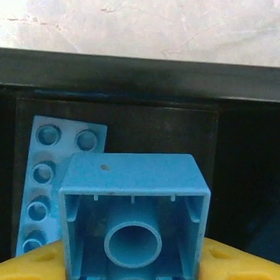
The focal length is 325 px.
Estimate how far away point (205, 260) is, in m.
0.075
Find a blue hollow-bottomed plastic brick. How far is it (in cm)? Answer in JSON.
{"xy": [133, 208], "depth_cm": 7.1}
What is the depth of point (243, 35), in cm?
15.7
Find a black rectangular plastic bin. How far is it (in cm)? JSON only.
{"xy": [117, 72], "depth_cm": 8.0}
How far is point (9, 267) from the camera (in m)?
0.072
